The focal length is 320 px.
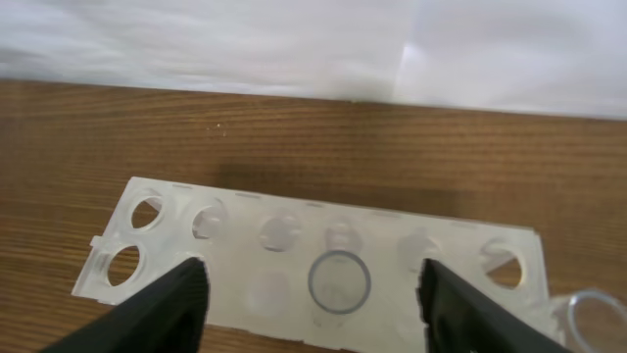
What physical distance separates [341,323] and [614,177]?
9.65 inches

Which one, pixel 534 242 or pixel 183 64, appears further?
pixel 183 64

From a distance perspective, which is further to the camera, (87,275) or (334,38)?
(334,38)

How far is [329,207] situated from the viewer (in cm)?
13.7

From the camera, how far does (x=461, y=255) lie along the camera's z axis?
12.5 centimetres

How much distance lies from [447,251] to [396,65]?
0.531ft

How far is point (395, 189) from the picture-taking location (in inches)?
9.43

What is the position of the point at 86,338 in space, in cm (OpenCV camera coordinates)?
(-4.0, 2.8, 5.7)

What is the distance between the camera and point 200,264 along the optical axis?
0.095 m

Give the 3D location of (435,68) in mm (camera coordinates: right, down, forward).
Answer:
(92, -83, 238)

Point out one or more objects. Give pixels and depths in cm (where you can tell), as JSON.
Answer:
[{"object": "rack", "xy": [245, 284], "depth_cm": 12.7}, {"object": "clear tube", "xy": [339, 279]}]

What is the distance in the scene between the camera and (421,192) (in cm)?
23.7

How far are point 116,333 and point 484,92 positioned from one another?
0.899ft

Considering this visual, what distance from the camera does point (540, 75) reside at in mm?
228

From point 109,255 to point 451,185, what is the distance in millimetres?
218

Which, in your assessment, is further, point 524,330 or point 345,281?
point 345,281

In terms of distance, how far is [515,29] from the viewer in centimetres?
20.4

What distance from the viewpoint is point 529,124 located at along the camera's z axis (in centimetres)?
25.9
